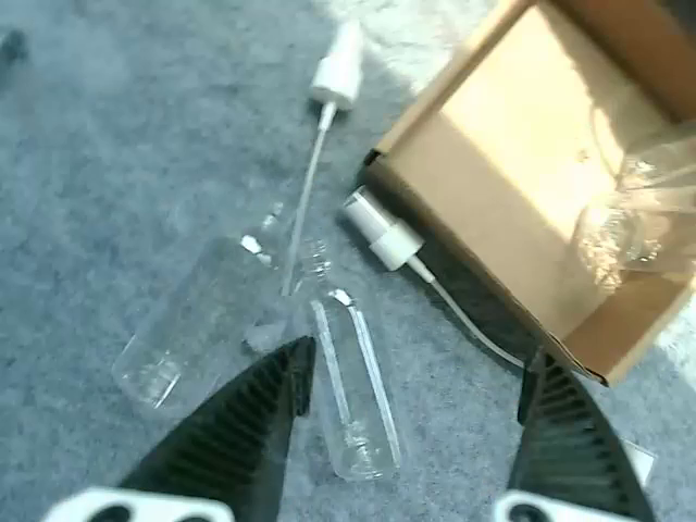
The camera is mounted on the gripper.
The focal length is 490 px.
Prompt: Measure how far the spot at pixel column 447, row 384 and the cardboard box @ column 510, row 129 are from each other.
Response: 0.14 m

Prompt: Measure how far the spot at pixel column 555, row 415 and the spot at pixel column 211, row 357 are from each other.
Response: 0.19 m

Prompt: Measure how far the spot at pixel column 149, row 117 and the spot at pixel column 387, row 457 are from each other.
Response: 0.21 m

Prompt: Measure how far the spot at pixel column 501, row 483 and the spot at pixel column 679, row 332 are from each other.
Response: 0.13 m

Prompt: What distance separates the cardboard box @ column 510, row 129 from the camera?
Response: 0.27 m

Prompt: how far away is the spot at pixel column 555, row 415 from the camera in this shot
Response: 0.10 m

Prompt: What is the depth value of the spot at pixel column 149, row 117?
Response: 0.24 m

Prompt: How far away does the spot at pixel column 447, row 384 sit from the point where this was shot?
Response: 0.26 m

